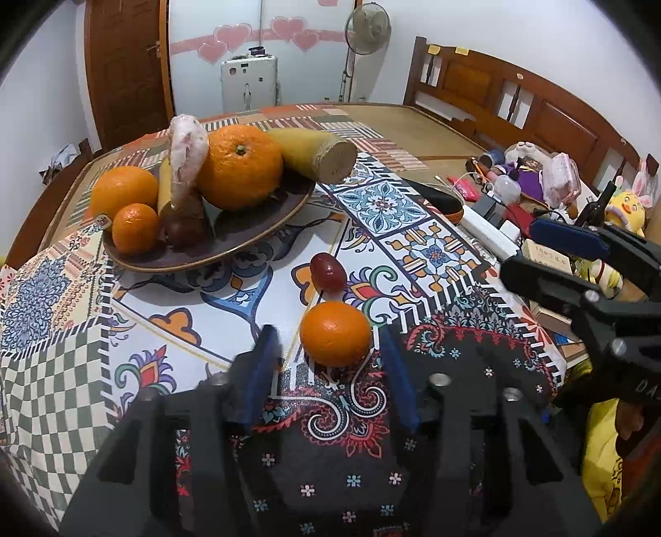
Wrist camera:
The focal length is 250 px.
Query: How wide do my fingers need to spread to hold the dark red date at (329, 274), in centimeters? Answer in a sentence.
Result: The true width of the dark red date at (329, 274) is 2.0 cm.
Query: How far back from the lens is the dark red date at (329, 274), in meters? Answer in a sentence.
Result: From where the picture was taken, the dark red date at (329, 274) is about 0.146 m away.
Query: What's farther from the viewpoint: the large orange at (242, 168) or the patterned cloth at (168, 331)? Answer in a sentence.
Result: Between the large orange at (242, 168) and the patterned cloth at (168, 331), the more distant from the lens is the large orange.
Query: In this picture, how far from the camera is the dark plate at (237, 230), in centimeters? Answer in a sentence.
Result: In this image, the depth of the dark plate at (237, 230) is roughly 16.7 cm.
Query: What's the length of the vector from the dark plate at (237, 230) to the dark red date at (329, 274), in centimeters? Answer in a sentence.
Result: The dark red date at (329, 274) lies at a distance from the dark plate at (237, 230) of about 7.3 cm.
